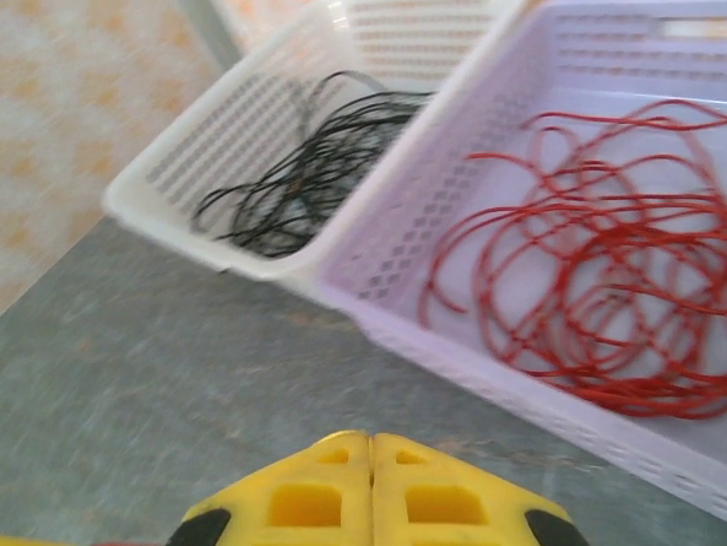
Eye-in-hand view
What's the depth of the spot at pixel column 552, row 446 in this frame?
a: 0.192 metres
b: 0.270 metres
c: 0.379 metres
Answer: b
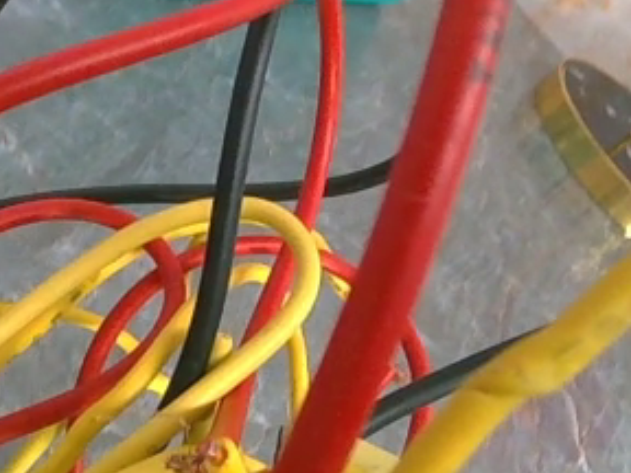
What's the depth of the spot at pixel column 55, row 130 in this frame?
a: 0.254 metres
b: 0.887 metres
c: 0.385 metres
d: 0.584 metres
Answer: a
